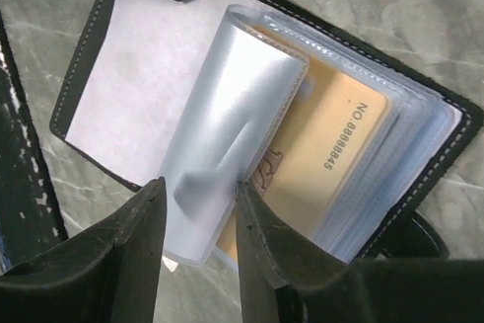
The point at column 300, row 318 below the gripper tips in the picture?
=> Yes.
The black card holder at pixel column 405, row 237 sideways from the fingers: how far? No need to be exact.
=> Right: 3 in.
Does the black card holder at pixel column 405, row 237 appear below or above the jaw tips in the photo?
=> Below.
